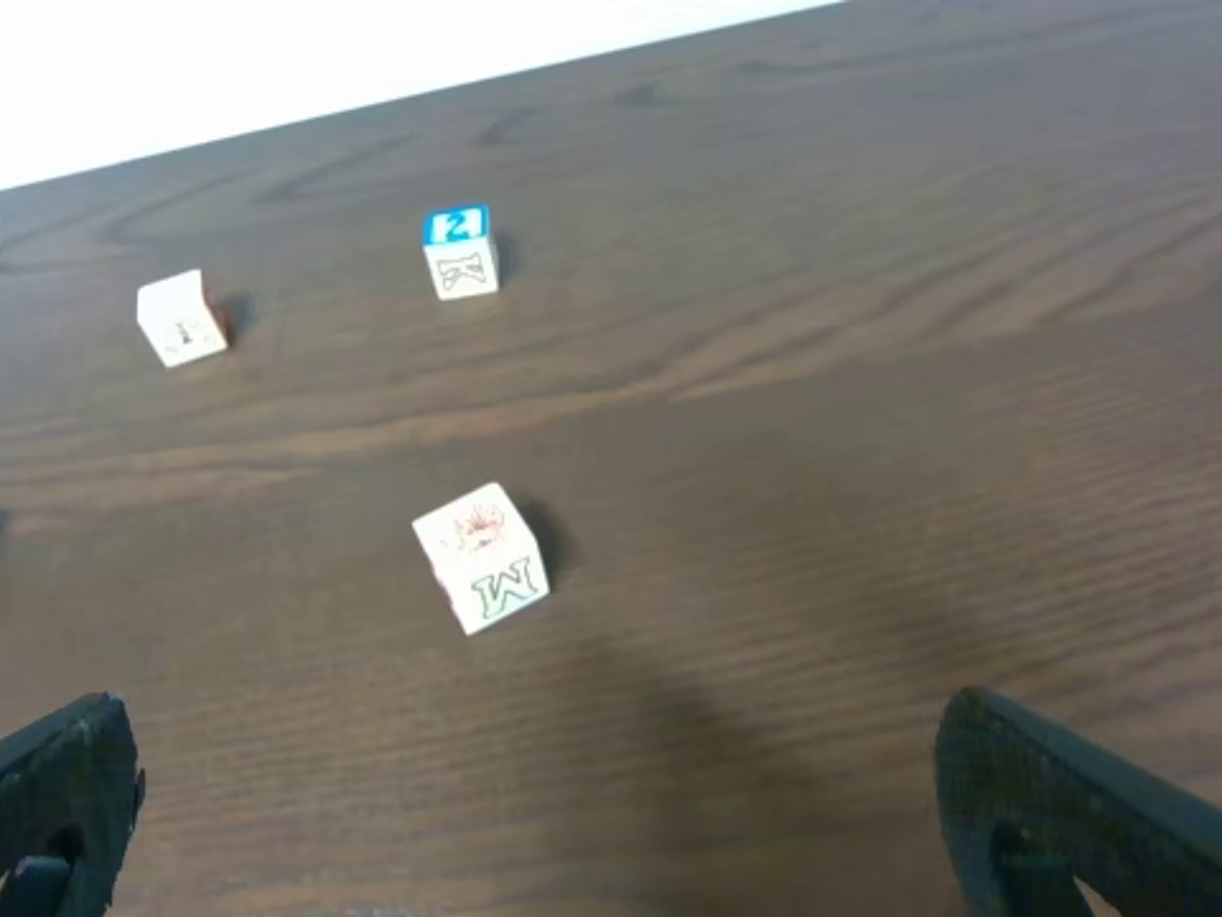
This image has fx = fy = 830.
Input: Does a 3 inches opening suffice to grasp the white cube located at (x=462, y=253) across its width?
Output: yes
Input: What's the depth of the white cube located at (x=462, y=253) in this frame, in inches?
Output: 14.7
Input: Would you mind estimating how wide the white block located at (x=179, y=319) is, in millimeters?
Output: 34
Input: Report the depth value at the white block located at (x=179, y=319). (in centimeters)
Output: 37.6
